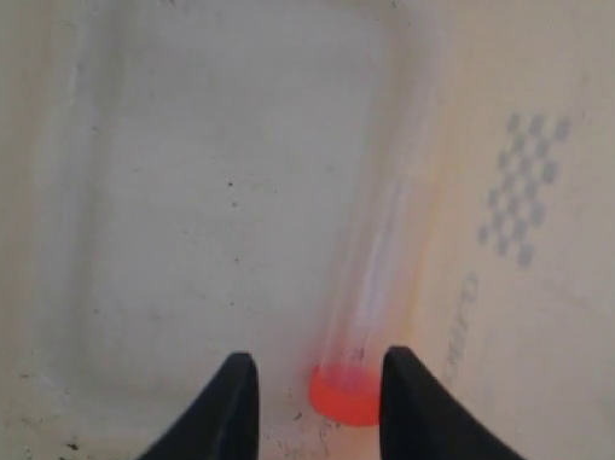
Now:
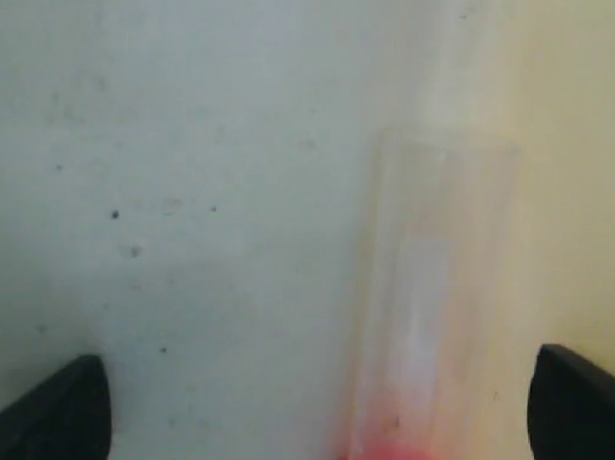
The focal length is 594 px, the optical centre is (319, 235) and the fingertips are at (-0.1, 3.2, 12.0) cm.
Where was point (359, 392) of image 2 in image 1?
[330, 330]
